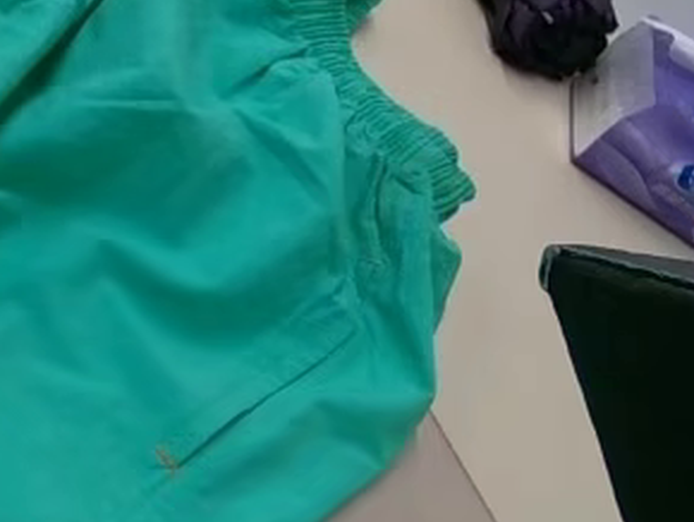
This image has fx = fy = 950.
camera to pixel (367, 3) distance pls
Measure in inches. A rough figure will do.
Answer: about 19 inches
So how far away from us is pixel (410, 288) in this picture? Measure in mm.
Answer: about 354 millimeters
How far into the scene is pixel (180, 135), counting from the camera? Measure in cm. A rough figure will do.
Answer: about 31 centimeters
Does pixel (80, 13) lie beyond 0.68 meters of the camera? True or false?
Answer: false
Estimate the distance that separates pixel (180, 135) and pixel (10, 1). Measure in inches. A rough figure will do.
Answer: about 3 inches
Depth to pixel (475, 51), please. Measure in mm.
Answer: about 557 millimeters
